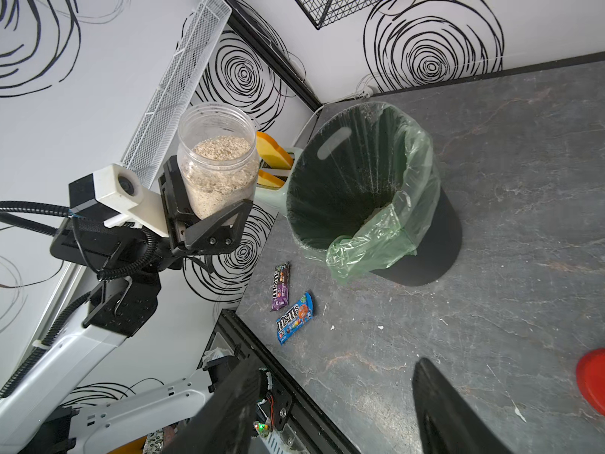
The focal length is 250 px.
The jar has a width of 0.076 meters.
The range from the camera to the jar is 0.252 meters.
